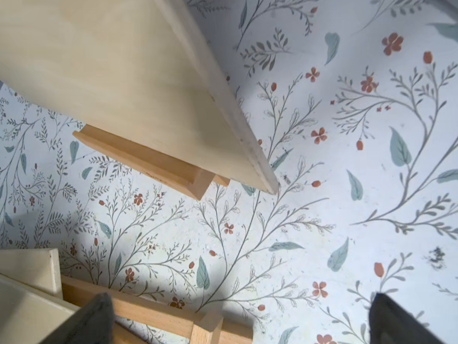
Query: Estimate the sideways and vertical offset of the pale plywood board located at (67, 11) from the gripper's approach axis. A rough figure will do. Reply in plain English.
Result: To line the gripper up with the pale plywood board located at (67, 11) in its own frame, it should move 7 cm left and 9 cm up.
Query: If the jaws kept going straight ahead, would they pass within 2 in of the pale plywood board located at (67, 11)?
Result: No.
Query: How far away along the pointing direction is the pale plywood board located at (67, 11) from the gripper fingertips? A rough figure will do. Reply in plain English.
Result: Moving straight along its axis, the tool tip reaches the level of the pale plywood board located at (67, 11) after 5 cm.
